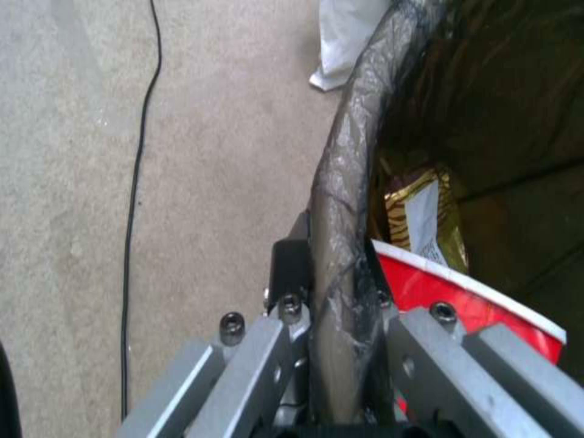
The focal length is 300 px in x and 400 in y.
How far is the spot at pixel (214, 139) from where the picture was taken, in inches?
20.2 inches.
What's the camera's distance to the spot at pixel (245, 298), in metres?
0.404 metres.
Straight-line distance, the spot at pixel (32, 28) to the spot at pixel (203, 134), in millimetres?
392 millimetres.
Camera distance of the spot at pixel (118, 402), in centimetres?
33.7 centimetres.
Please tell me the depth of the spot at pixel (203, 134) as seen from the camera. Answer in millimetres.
514 millimetres.
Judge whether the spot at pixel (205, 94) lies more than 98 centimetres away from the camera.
No.
